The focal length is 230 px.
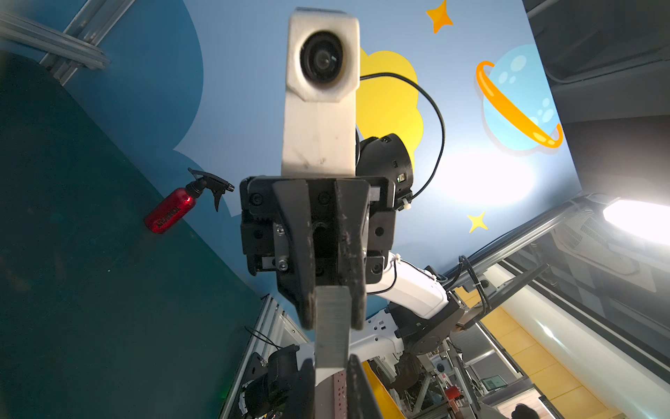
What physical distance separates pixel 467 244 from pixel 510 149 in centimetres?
25.6

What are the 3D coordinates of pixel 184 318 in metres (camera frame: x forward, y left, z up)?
(0.444, 0.277, -0.167)

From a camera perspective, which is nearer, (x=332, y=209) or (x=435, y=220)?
(x=332, y=209)

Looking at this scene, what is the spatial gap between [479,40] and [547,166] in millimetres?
355

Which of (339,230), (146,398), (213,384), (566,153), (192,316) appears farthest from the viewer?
(566,153)

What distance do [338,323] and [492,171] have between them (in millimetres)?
696

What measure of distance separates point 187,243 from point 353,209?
555 mm

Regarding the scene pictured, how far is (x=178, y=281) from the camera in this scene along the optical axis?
47.3 centimetres

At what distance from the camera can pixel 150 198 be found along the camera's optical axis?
0.531m

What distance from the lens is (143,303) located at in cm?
39.6

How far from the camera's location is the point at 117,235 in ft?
1.382

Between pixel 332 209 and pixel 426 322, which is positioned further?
pixel 426 322

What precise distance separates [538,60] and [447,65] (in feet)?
0.708

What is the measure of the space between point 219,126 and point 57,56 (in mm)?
323

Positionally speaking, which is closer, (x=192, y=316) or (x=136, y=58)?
(x=192, y=316)

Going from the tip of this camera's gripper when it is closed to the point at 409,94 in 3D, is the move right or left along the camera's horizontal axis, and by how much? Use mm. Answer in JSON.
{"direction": "right", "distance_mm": 185}

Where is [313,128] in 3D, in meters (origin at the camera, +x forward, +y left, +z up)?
(0.129, 0.010, 0.049)

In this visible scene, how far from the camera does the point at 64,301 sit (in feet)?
1.029

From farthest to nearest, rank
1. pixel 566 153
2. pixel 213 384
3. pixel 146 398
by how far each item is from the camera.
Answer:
pixel 566 153 → pixel 213 384 → pixel 146 398

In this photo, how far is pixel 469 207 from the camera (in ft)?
2.120

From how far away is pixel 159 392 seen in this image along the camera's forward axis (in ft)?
1.142

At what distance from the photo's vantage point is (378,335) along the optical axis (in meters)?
0.406

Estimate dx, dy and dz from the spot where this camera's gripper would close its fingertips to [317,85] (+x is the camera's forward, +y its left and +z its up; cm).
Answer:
(2.5, 0.6, 11.6)

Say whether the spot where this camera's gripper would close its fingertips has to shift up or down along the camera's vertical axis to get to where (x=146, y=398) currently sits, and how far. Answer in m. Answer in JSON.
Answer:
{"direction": "down", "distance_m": 0.180}

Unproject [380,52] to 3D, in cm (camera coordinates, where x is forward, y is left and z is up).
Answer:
(51.7, -11.0, 35.3)

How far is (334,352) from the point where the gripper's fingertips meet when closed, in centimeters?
0.5

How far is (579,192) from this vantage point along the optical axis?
65.3cm
